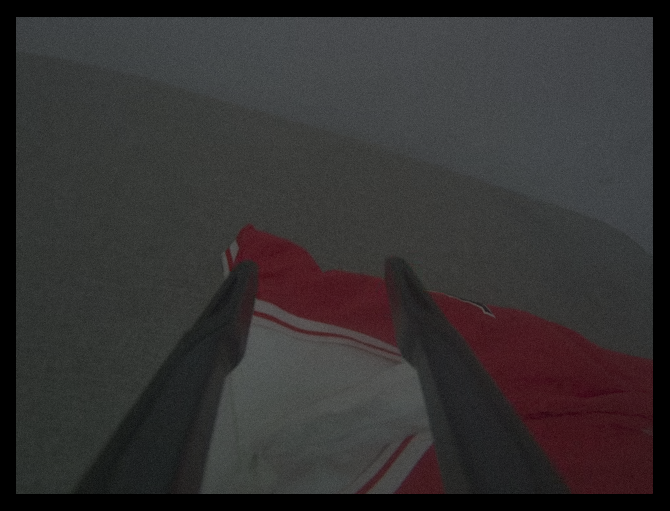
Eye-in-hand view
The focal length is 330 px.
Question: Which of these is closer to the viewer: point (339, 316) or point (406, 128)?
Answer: point (339, 316)

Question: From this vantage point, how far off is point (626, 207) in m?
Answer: 0.801 m

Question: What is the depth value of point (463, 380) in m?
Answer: 0.065 m

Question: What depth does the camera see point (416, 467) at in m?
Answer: 0.184 m

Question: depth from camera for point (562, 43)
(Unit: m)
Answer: 0.522 m

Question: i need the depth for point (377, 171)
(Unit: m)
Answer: 0.401 m

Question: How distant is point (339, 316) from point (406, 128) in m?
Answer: 0.513 m

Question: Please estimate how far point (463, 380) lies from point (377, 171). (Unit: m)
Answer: 0.361 m

